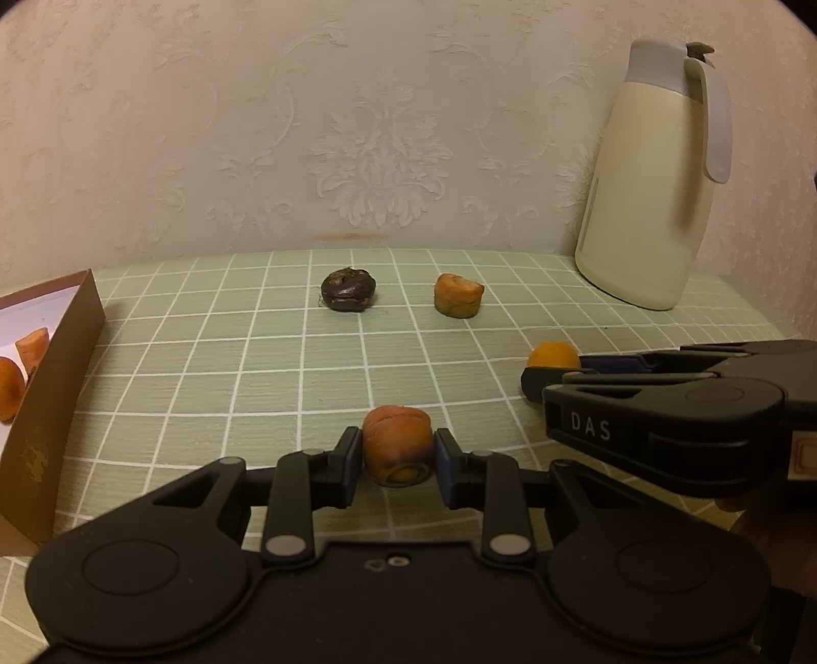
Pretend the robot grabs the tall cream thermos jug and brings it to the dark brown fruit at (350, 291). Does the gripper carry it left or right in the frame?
left
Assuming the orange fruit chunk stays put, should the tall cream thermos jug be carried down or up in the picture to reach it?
down
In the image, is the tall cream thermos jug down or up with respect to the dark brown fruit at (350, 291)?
up
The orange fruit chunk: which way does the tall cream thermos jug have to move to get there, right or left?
left
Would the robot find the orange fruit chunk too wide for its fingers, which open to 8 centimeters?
no
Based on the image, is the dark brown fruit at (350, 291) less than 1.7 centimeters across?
no
